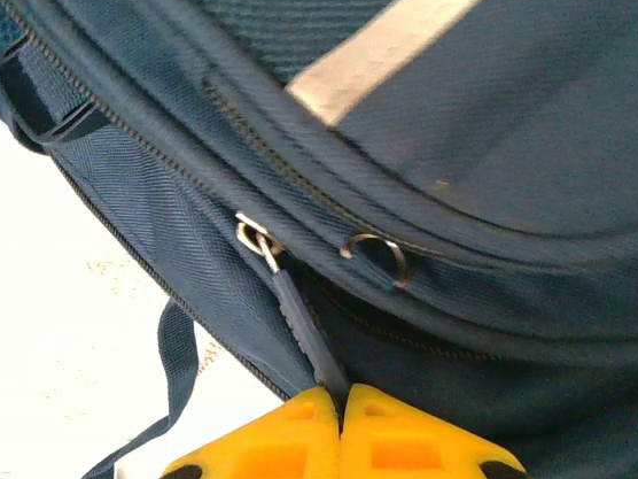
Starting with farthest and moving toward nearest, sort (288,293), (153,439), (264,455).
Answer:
1. (153,439)
2. (288,293)
3. (264,455)

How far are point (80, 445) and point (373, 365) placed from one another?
0.577 feet

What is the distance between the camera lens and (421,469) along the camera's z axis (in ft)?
0.22

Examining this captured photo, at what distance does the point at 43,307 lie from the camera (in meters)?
0.23

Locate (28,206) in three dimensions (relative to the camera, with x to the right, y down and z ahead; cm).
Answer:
(-15.2, -1.7, 23.8)

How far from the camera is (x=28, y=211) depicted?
23.7cm

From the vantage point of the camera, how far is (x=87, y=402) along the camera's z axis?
212 millimetres

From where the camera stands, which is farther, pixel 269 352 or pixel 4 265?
pixel 4 265

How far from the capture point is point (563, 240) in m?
0.08

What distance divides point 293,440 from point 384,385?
36 mm

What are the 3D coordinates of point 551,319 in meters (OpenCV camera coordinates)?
(0.050, 0.017, 0.093)

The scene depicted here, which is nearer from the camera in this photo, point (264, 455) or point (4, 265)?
point (264, 455)

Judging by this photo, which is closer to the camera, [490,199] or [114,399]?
[490,199]

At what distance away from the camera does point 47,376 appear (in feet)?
0.72

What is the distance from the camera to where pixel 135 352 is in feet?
0.69

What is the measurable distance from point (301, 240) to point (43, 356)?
0.645 ft

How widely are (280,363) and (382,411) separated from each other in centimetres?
3.6

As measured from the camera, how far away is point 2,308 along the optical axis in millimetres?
233

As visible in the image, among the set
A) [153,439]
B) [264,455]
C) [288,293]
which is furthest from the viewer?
[153,439]

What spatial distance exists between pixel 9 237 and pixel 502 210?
0.25 meters

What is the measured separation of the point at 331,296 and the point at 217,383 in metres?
0.12

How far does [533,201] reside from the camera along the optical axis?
0.08 metres

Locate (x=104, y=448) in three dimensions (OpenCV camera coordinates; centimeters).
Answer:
(-9.8, 9.5, 20.6)
